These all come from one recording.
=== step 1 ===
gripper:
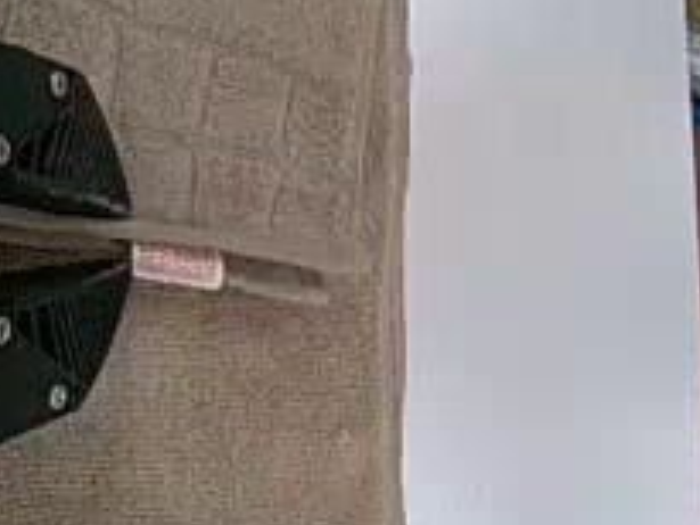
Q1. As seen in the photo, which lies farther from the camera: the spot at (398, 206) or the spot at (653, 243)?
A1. The spot at (653, 243)

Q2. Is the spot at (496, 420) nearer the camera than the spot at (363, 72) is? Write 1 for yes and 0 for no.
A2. 0

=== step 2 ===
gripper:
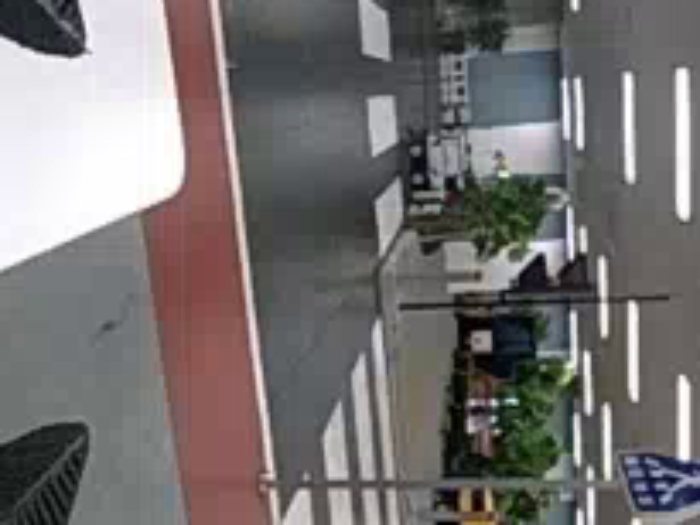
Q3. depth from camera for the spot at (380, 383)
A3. 661 cm

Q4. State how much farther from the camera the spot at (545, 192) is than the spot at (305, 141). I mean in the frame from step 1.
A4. 9 cm

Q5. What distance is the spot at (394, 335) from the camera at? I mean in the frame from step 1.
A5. 28 cm

